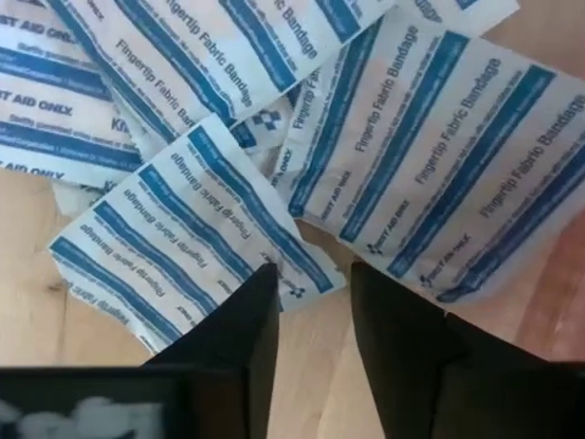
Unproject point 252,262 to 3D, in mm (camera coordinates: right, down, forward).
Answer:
(-11, 12, 107)

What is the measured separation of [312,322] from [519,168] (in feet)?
0.220

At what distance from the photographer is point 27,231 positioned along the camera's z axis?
4.83 inches

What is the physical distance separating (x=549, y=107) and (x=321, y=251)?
63mm

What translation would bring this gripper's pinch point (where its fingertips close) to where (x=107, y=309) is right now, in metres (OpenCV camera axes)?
(-0.066, 0.010, 0.011)

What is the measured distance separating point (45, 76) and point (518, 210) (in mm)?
120

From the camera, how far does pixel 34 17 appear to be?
0.091 meters

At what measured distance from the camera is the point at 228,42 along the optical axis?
3.05 inches

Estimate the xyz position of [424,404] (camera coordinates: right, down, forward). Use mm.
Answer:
(23, 32, 68)

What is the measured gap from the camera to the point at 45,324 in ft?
0.428

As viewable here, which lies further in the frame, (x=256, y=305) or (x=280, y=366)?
(x=280, y=366)

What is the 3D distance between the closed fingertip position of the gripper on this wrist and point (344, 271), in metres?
0.007

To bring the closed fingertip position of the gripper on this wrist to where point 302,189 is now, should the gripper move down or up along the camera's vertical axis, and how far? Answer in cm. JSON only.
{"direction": "up", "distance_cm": 2.5}

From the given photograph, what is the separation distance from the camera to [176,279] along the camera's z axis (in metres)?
0.110

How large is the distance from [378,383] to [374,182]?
0.048 meters

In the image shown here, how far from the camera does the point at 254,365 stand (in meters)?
0.064

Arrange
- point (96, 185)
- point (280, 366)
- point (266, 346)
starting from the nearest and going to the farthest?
point (266, 346) < point (96, 185) < point (280, 366)

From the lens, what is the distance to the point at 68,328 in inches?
5.09

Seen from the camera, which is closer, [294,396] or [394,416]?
[394,416]

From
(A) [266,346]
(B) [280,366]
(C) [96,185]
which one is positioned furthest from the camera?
(B) [280,366]

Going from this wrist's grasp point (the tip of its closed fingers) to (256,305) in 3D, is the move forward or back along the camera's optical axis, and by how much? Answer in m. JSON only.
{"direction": "back", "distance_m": 0.029}

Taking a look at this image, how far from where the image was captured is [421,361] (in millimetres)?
69

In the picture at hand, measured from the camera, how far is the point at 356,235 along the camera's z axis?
0.348ft

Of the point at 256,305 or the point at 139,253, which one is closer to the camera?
the point at 256,305

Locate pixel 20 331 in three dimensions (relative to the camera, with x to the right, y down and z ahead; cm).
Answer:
(-9.3, 3.8, 13.3)

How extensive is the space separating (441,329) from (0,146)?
4.47 inches

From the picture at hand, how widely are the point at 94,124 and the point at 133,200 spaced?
2.1cm
